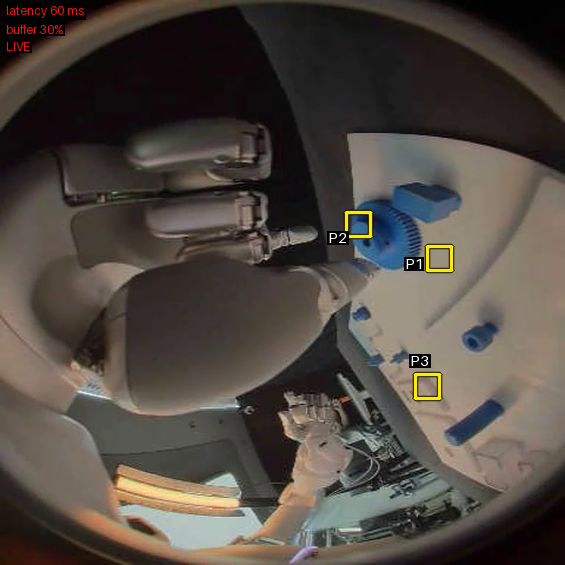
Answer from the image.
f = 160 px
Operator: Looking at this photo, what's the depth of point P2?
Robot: The camera is 0.113 m from point P2.
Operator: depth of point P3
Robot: Looks like 0.136 m.
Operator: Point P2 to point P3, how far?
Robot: About 0.201 m apart.
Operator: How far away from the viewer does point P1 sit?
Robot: I'd say 0.087 m.
